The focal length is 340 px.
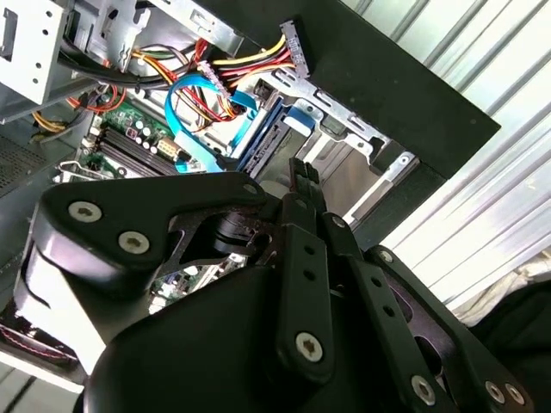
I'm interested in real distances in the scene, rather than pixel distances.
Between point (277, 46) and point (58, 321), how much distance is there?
0.14m

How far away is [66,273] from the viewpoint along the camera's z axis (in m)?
0.07

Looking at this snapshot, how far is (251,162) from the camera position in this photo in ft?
0.71

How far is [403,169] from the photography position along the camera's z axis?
191 millimetres

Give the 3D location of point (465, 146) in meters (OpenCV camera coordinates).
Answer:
(0.099, -0.030, 0.174)

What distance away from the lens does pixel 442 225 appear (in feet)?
1.32

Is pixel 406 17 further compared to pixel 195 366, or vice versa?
pixel 406 17

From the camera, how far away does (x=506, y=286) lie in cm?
66.3

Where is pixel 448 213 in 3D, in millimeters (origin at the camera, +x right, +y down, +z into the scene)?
(202, 11, 392)

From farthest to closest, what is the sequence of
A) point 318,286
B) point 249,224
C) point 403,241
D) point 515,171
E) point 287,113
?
point 403,241 > point 515,171 > point 287,113 > point 249,224 > point 318,286

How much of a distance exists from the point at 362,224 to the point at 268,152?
73mm

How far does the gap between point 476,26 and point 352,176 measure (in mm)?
169

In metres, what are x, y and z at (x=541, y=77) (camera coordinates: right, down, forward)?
(0.245, -0.117, 0.309)

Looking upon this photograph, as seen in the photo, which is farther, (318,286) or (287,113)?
(287,113)

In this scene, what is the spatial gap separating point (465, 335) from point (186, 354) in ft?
0.26

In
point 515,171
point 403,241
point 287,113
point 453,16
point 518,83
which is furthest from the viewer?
point 403,241

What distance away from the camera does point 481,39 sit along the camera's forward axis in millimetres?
299

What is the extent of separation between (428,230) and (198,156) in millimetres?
324

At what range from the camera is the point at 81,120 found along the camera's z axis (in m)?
0.36

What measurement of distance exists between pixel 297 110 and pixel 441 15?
0.20 meters

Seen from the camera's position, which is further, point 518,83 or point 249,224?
point 518,83

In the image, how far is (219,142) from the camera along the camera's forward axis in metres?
0.37

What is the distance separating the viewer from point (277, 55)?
0.520 feet
